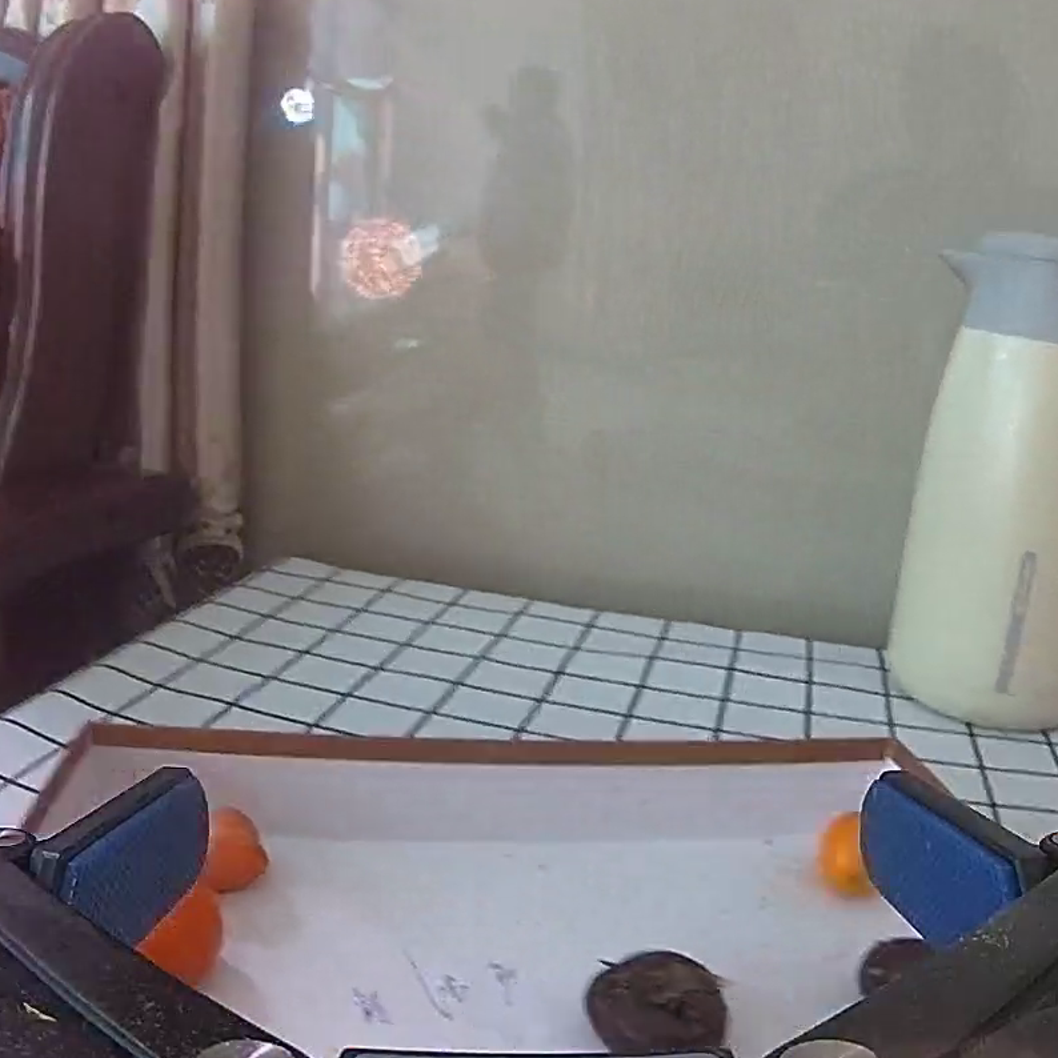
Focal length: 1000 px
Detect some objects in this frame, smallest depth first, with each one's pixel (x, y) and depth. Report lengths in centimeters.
dark brown round object: [660, 1001]; 26.6 cm
orange fruit: [187, 942]; 27.2 cm
orange fruit: [236, 856]; 32.8 cm
orange fruit: [840, 862]; 34.8 cm

